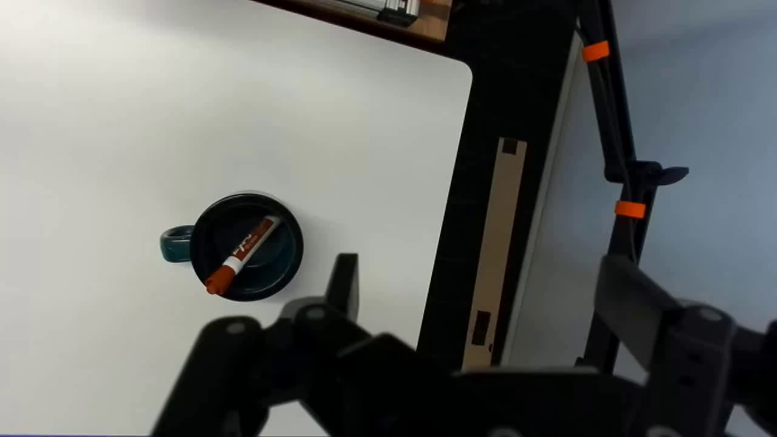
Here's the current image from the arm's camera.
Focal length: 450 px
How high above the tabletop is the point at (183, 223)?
0.0 in
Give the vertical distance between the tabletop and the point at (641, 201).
7.3 in
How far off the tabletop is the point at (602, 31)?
6.2 in
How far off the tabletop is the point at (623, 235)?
7.1 in
